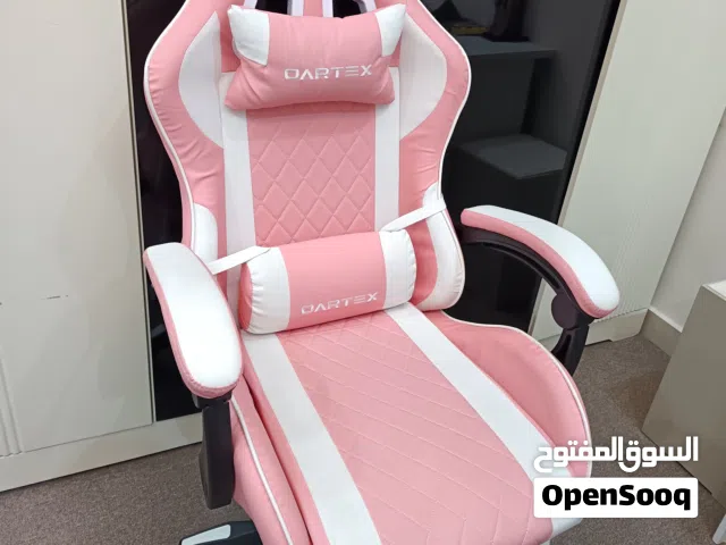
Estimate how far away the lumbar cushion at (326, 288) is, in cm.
116.4
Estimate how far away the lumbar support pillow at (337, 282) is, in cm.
116.4
